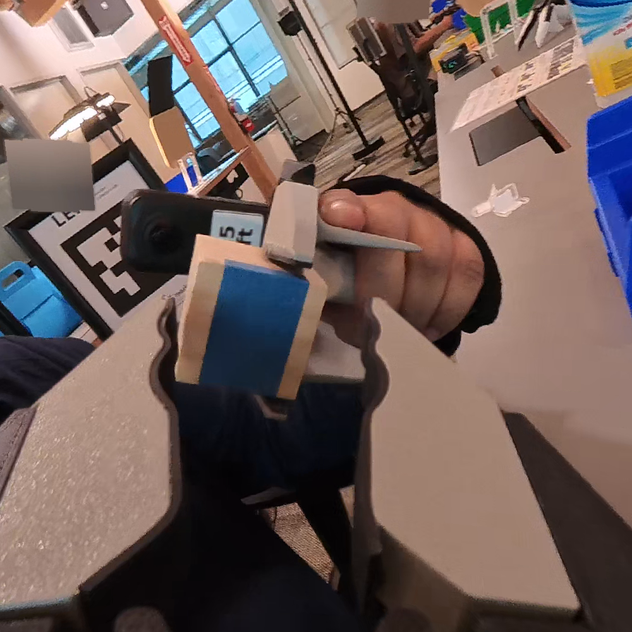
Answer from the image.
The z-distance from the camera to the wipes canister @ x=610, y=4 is 0.69 meters.
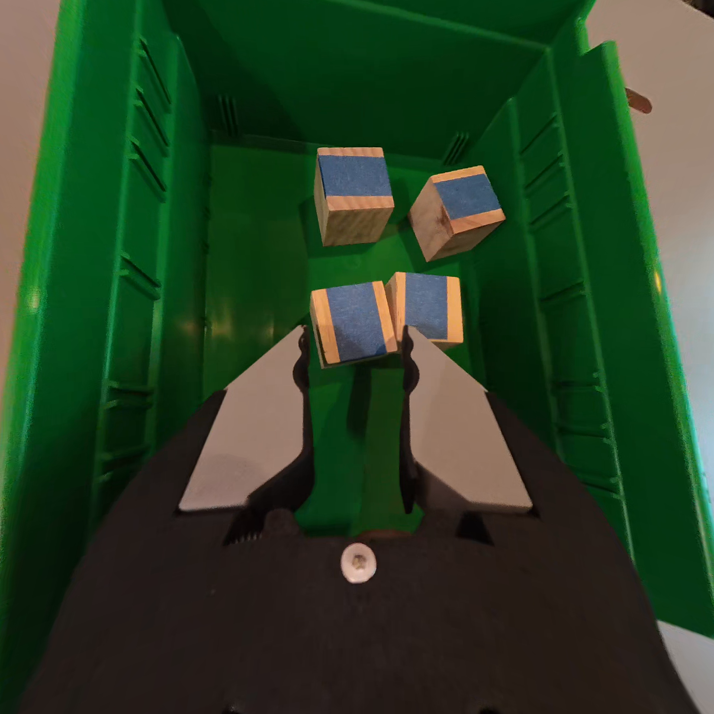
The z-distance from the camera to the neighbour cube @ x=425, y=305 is 0.17 meters.
